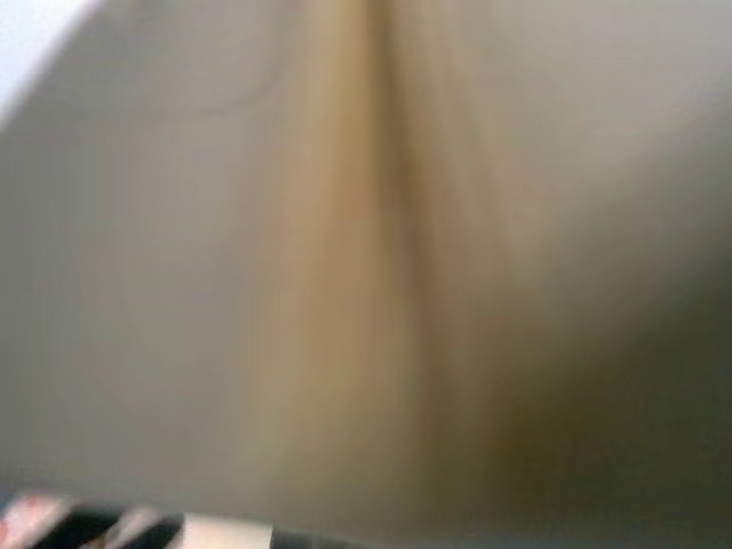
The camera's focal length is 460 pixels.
- pixel [693, 434] camera range: 10 centimetres
- straight-line distance pixel [701, 232] to pixel [693, 434]: 8 centimetres
- estimated depth of pixel [386, 432]: 12 centimetres
- nearer of pixel [677, 130] and pixel [201, 468]: pixel [201, 468]
- distance from pixel [677, 130] to pixel [201, 468]: 20 centimetres
- camera range to pixel [563, 506]: 16 centimetres
- depth at pixel [701, 232]: 15 centimetres
- distance from camera to pixel [199, 467]: 14 centimetres
